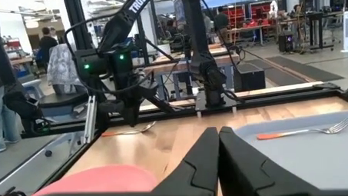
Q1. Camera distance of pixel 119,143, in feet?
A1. 2.2 feet

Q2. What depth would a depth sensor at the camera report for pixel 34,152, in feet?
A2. 9.5 feet

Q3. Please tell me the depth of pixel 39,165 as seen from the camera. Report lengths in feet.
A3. 9.2 feet

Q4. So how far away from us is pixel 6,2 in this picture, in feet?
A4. 16.0 feet

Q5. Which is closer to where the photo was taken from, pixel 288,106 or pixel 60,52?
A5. pixel 288,106

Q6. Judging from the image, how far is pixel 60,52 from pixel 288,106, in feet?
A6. 8.1 feet

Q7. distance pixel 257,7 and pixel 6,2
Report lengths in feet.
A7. 16.0 feet

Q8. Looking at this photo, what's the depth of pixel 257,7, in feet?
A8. 16.7 feet

